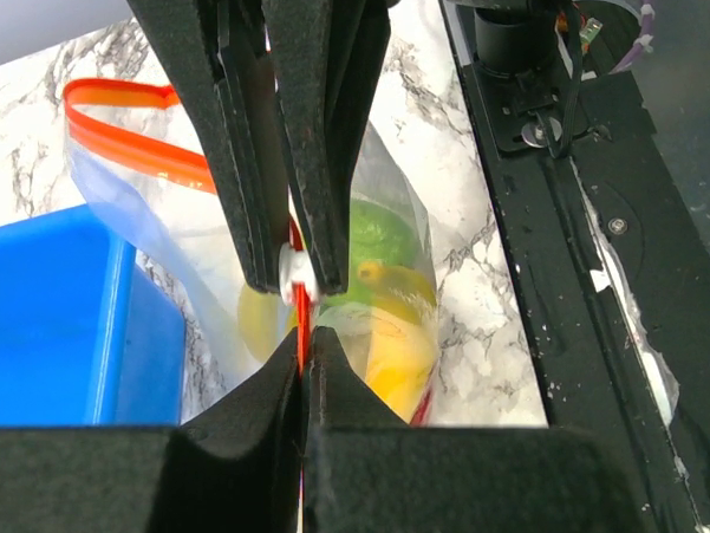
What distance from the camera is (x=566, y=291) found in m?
0.36

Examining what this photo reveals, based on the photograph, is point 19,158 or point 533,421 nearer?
point 533,421

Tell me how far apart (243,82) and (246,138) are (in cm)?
1.1

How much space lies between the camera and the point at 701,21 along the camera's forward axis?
42.4cm

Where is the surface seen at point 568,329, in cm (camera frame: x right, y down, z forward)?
(14.5, 4.3, 35.3)

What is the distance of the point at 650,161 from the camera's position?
1.263 ft

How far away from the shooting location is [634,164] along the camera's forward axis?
0.39m

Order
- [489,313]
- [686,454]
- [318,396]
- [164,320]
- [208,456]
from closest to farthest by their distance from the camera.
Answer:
[208,456], [318,396], [686,454], [489,313], [164,320]

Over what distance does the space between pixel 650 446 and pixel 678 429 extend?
0.02 m

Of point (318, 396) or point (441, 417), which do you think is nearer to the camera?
point (318, 396)

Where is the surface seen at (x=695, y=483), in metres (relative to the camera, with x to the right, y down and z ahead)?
(0.194, 0.124, 0.296)

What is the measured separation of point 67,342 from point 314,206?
1.428ft

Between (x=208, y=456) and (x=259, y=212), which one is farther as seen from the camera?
(x=259, y=212)

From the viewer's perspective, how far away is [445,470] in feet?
0.10

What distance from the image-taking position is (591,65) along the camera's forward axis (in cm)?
43.7

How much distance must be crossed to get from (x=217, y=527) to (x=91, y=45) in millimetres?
754

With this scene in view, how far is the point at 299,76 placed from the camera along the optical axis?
0.10m

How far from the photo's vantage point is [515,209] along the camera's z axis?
40.0cm

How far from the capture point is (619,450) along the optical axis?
316 mm

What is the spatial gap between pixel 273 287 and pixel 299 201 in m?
0.02

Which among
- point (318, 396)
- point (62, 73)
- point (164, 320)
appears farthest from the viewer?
point (62, 73)

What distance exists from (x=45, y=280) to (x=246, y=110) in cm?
37.3

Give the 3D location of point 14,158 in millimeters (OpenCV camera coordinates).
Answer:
(-407, -129, 593)
